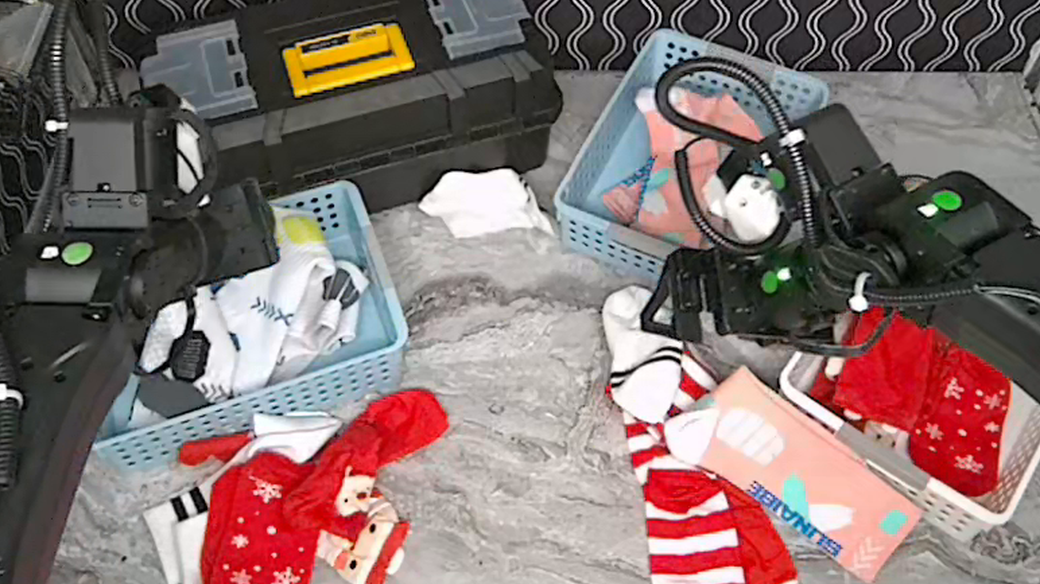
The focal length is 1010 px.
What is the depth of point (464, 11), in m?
1.037
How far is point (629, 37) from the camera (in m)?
1.235
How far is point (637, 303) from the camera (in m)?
1.011
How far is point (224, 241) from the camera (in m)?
0.716
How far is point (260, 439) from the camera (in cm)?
88.8
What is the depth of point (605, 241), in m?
1.024
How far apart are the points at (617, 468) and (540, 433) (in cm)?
7.7
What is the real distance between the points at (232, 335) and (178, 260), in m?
0.307
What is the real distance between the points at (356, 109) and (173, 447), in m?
0.352
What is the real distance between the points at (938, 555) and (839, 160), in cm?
44.5
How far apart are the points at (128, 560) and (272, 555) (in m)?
0.132
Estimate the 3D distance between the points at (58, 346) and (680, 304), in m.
0.400
